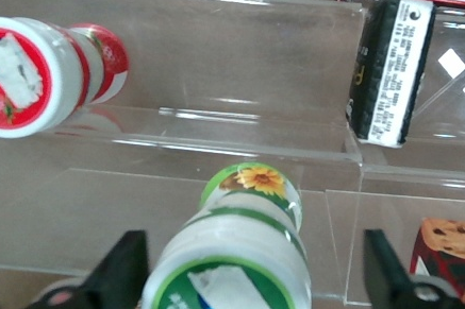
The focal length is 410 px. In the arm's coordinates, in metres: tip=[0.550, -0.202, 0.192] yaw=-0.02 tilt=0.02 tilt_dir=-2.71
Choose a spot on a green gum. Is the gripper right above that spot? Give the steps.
Green gum: at (230, 278)
Spot straight below the gripper: (256, 238)
Offset right in the image ~ -0.005 m
Offset up in the image ~ 0.003 m
Image right, in the arm's axes = (cos(yaw), sin(yaw)) = (cos(-0.02), sin(-0.02)) = (1.000, -0.020)
Image up, in the arm's axes = (-sin(yaw), cos(yaw)) = (0.020, 1.000)
Move = offset right * image right + offset up * image up = -0.005 * (1.000, -0.020) + 0.003 * (0.020, 1.000) = (-0.005, 0.003) m
Target = tip + move = (0.550, -0.202) + (-0.005, 0.003) = (0.545, -0.199) m
Distance to move = sqrt((-0.005)**2 + 0.003**2) = 0.006 m
Lined up (within 0.02 m)? 0.006 < 0.02, so yes
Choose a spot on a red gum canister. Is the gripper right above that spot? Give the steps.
Red gum canister: at (17, 75)
Spot straight below the gripper: (256, 238)
Offset right in the image ~ -0.106 m
Offset up in the image ~ 0.062 m
Image right, in the arm's axes = (cos(yaw), sin(yaw)) = (cos(-0.02), sin(-0.02)) = (1.000, -0.020)
Image up, in the arm's axes = (-sin(yaw), cos(yaw)) = (0.020, 1.000)
Move = offset right * image right + offset up * image up = -0.106 * (1.000, -0.020) + 0.062 * (0.020, 1.000) = (-0.105, 0.064) m
Target = tip + move = (0.550, -0.202) + (-0.105, 0.064) = (0.445, -0.138) m
Distance to move = sqrt((-0.105)**2 + 0.064**2) = 0.123 m
Lined up (within 0.02 m)? 0.123 >= 0.02, so no
